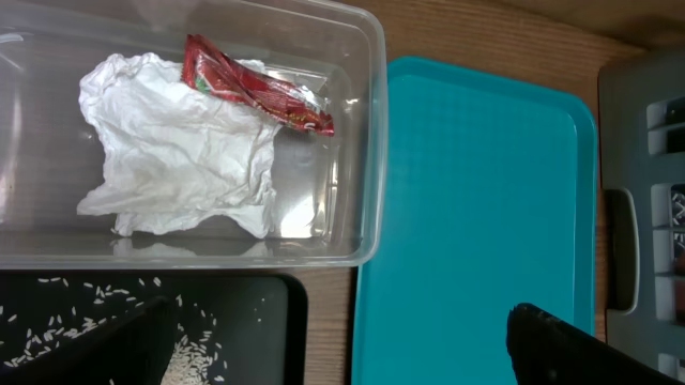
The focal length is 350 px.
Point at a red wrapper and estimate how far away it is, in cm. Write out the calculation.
Position in the image: (215, 74)
Edge pixels: (185, 56), (333, 129)
Size in the image = sqrt((333 - 185)^2 + (129 - 56)^2) = 165 px
Physical size: about 13.1 cm
Distance = focal length * physical size / size in the image = 350 * 13.1 / 165 = 27.8 cm
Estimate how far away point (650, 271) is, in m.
0.399
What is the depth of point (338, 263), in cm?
24.0
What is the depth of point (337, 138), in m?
0.345
